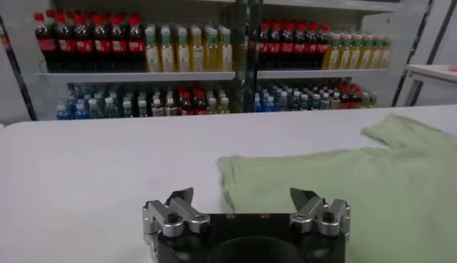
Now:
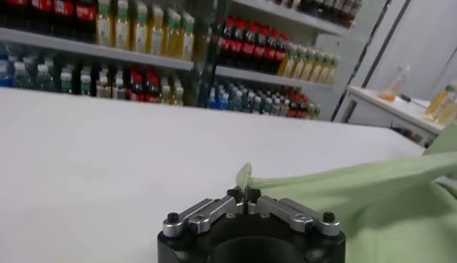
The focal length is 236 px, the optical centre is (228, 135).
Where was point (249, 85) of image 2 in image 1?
[293, 84]
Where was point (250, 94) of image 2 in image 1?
[296, 93]
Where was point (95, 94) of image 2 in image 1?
[151, 115]
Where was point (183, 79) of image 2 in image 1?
[227, 89]
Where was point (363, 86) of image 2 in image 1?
[428, 63]
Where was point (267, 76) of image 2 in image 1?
[311, 71]
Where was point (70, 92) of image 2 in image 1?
[131, 117]
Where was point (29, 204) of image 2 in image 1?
[109, 211]
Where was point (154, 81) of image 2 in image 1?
[200, 95]
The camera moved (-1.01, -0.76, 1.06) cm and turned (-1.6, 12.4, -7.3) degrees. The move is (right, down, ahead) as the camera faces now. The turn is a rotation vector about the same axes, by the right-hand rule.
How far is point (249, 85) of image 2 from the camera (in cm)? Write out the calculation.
Same point in image 1: (293, 84)
Lens distortion: small
With the camera's turn undone = (293, 84) rotated by (1.6, -12.4, 7.3) degrees = (247, 84)
Shift in x = 247 - 249 = -2 px, too small to triangulate
Depth by eye: about 161.1 cm
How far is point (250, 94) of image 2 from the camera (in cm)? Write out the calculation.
Same point in image 1: (296, 93)
Lens distortion: small
With the camera's turn undone = (296, 93) rotated by (1.6, -12.4, 7.3) degrees = (248, 93)
Shift in x = 248 - 250 = -2 px, too small to triangulate
Depth by eye: about 141.6 cm
